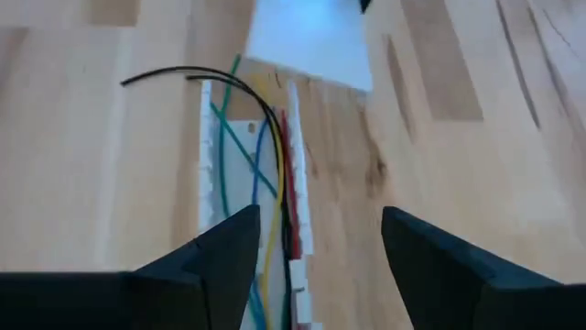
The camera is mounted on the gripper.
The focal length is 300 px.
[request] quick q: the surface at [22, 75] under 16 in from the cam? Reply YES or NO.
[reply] YES.
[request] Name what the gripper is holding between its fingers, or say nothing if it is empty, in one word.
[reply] Nothing
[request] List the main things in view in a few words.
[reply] Coloured wires, white channel, white flat piece, wooden surface, black gripper fingers
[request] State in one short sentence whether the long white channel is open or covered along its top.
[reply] The white channel is open along its top.
